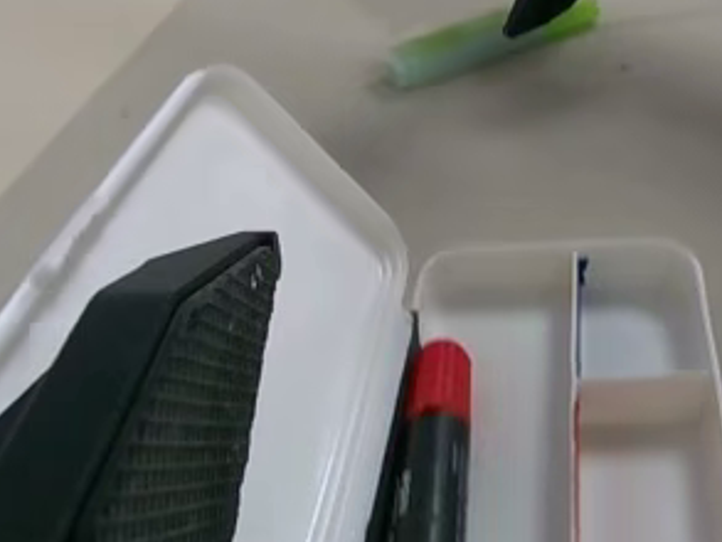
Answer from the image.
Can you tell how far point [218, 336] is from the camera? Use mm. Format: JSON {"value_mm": 86}
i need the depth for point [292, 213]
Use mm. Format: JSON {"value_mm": 284}
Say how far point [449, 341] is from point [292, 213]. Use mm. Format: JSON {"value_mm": 58}
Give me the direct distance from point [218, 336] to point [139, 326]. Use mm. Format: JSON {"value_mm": 11}
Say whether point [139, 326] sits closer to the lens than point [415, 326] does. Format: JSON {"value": true}
